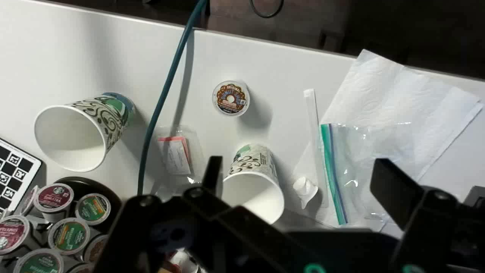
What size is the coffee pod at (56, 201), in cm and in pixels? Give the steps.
Physical span ≈ 5.7 cm
Edges: (44, 186), (67, 215)
Apparent span = √((67 − 44)² + (215 − 186)²) = 37 px
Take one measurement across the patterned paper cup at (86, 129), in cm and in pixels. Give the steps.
Physical span ≈ 8.6 cm
Edges: (79, 100), (96, 167)
Apparent span = √((96 − 79)² + (167 − 100)²) = 69 px
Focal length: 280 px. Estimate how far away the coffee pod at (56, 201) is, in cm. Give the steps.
Depth = focal length × physical span ÷ apparent span = 280 × 5.7 ÷ 37 = 43.1 cm
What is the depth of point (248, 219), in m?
0.091
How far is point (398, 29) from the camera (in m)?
1.146
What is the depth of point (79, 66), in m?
0.414
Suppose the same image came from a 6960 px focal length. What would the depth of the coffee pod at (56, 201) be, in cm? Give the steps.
Depth = focal length × physical span ÷ apparent span = 6960 × 5.7 ÷ 37 = 1072.2 cm
